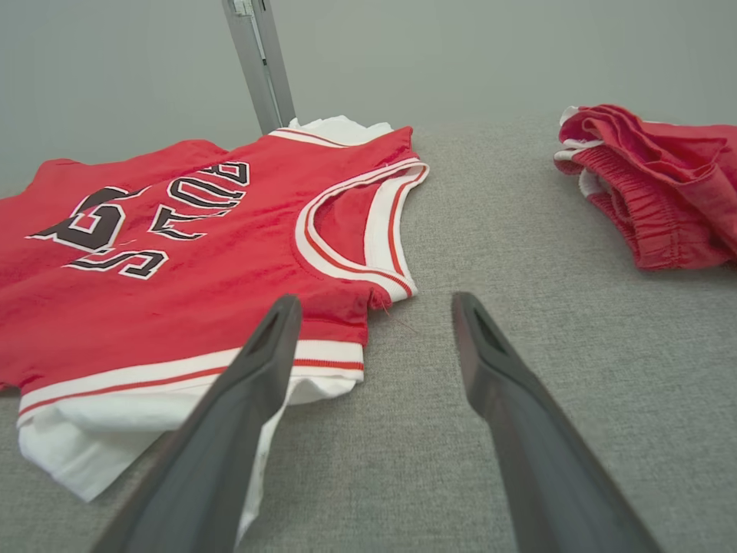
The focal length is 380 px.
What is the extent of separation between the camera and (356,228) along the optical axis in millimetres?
257

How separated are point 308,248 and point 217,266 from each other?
2.31 inches

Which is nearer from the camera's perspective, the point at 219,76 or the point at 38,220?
the point at 38,220

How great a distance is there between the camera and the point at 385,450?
0.512 feet

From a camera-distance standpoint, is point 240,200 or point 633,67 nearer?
point 240,200

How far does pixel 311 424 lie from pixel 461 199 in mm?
189

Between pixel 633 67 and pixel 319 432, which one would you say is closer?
pixel 319 432

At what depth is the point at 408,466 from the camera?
0.152 m

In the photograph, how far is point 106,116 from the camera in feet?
2.324

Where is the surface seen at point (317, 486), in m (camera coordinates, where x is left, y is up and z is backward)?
(0.020, -0.083, -0.149)

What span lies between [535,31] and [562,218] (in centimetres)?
56.1

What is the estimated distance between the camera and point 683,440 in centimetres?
14.8

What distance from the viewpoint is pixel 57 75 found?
2.161ft

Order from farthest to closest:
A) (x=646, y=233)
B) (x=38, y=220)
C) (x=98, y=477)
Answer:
1. (x=38, y=220)
2. (x=646, y=233)
3. (x=98, y=477)

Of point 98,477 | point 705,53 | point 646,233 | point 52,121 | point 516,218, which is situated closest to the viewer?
point 98,477

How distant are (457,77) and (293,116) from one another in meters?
0.314

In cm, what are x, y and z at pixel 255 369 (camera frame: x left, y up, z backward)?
(2.4, -2.0, -8.0)

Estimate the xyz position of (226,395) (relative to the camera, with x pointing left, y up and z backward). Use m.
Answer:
(0.028, -0.023, -0.073)

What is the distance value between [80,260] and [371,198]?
0.657 ft

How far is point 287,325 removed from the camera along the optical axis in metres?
0.094

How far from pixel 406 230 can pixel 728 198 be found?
163 mm

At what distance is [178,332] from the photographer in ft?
0.646

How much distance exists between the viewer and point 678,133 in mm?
191
